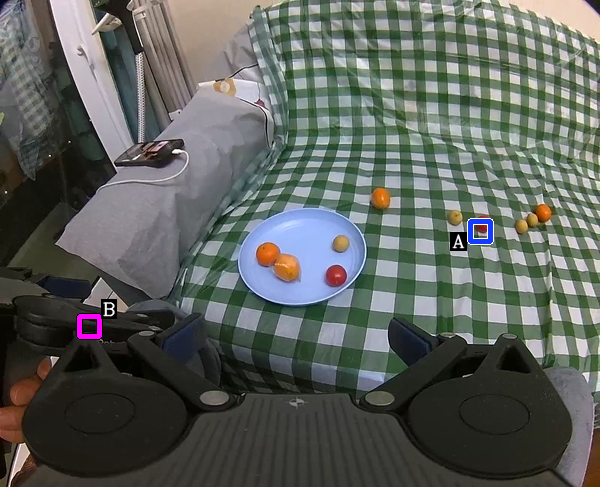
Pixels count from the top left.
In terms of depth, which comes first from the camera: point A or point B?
Point B

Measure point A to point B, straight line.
0.538 metres

